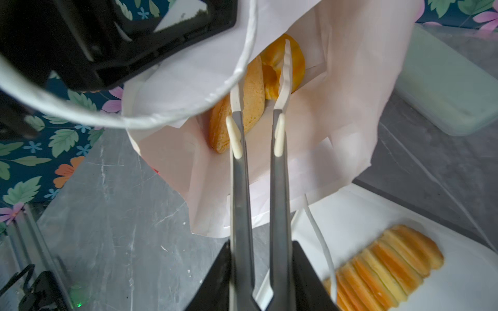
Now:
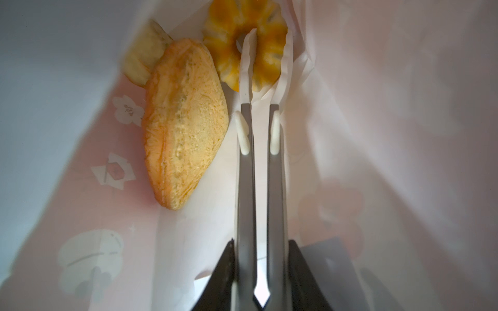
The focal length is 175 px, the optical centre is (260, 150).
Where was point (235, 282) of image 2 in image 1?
on the gripper
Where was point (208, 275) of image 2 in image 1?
[228, 201]
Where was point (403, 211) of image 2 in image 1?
[358, 175]
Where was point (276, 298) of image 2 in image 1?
on the gripper
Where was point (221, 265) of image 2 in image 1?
on the gripper
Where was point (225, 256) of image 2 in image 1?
on the gripper
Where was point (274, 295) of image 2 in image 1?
on the gripper
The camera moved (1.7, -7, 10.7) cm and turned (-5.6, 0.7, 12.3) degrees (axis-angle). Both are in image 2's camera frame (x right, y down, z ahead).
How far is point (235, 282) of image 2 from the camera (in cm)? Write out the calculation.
Same point in image 1: it moves with the camera, so can't triangulate
Estimated depth ≈ 7.5 cm
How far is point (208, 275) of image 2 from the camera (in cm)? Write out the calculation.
Same point in image 1: (228, 201)
Lens distortion: small, but non-square pixels can throw off triangulation
Estimated depth ≈ 19.6 cm
